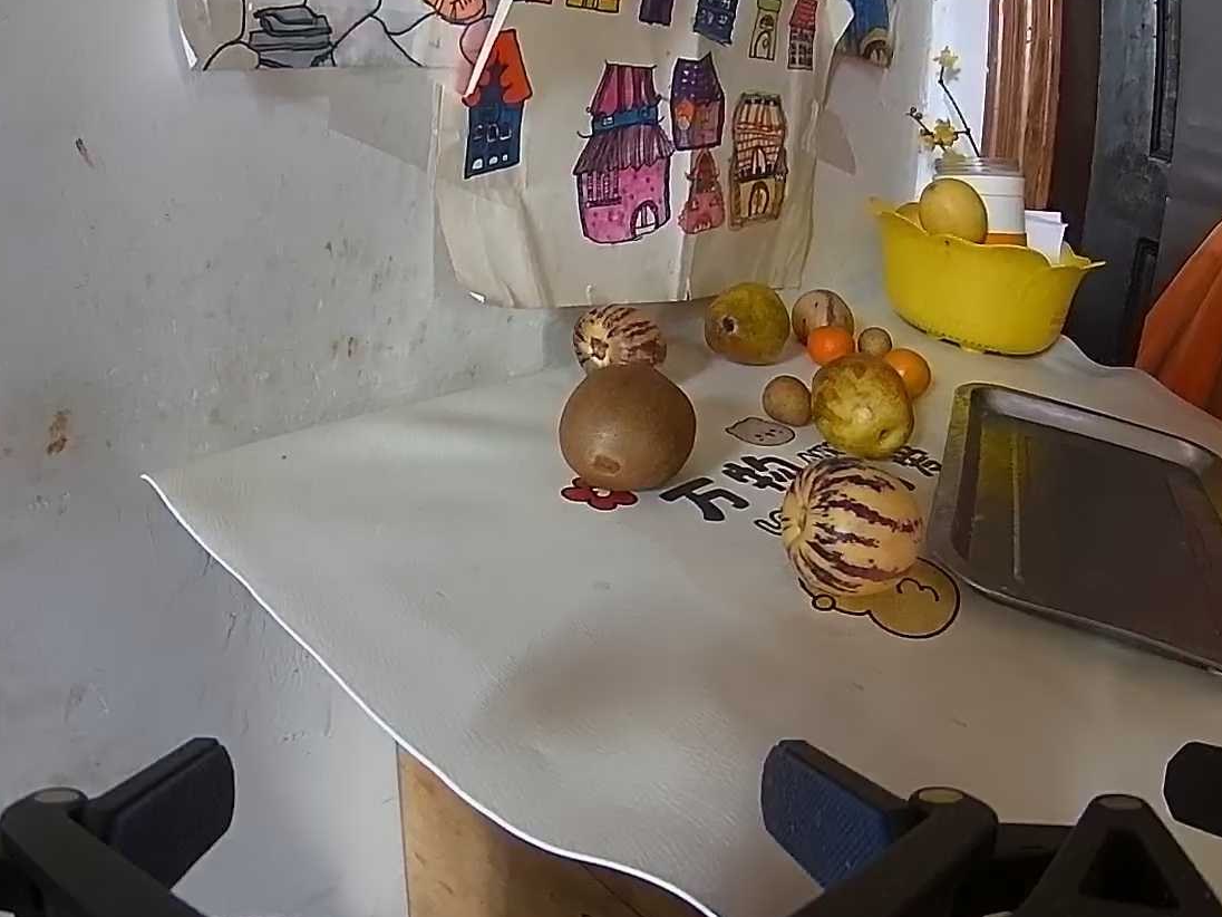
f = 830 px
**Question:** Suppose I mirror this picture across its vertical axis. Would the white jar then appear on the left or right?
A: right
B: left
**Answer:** B

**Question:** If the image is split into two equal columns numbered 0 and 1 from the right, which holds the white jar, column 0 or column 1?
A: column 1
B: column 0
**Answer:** B

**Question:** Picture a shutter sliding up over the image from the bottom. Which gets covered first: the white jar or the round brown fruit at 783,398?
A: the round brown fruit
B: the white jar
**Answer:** A

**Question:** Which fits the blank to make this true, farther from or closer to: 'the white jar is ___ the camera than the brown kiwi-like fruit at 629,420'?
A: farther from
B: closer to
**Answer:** A

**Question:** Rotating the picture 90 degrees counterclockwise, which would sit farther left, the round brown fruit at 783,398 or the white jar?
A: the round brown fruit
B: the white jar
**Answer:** B

